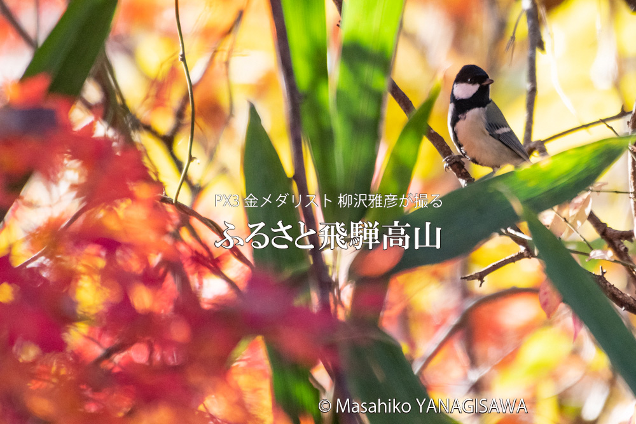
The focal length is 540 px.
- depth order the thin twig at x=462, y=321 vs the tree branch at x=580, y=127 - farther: thin twig
